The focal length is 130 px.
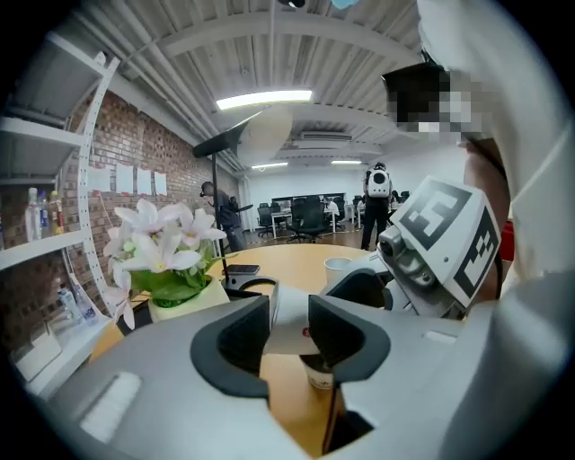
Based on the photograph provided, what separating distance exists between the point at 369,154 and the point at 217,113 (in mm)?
5094

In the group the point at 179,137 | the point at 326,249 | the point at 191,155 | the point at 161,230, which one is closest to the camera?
the point at 161,230

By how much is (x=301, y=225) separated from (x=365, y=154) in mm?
4134

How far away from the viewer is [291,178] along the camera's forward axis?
487.4 centimetres

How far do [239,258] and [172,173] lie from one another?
6.277ft

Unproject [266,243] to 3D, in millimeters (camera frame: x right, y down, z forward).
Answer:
(-559, 386, 3711)

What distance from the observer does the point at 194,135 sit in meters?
2.003

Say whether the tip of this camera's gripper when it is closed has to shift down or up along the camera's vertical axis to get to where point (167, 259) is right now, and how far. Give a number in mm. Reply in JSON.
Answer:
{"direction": "up", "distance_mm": 27}

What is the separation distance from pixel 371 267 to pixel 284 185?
507.7 cm

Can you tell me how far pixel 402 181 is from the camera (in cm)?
340.6

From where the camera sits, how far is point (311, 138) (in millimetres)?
2954

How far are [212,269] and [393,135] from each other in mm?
5264

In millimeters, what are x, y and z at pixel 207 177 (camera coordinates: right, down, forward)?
(-1765, -1172, 2653)

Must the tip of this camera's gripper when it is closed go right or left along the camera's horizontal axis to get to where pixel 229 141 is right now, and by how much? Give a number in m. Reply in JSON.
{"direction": "left", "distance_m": 0.137}

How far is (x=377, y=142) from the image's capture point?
3.652 m

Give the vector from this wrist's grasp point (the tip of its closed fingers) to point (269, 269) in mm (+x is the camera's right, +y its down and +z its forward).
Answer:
(-77, 101, 411)

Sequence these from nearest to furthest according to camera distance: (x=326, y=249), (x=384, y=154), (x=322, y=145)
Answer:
(x=326, y=249)
(x=322, y=145)
(x=384, y=154)

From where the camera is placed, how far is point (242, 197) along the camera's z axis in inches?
196.68

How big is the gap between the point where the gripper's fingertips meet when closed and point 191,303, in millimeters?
128

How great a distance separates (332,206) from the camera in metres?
4.358

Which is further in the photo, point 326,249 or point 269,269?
point 326,249

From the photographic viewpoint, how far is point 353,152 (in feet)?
13.904

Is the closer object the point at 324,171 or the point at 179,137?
the point at 179,137

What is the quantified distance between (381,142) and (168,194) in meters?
5.857

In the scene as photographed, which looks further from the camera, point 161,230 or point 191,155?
point 191,155

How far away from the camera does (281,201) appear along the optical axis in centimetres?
498.1

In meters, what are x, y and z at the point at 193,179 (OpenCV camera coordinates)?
(-1.704, -0.934, 2.118)
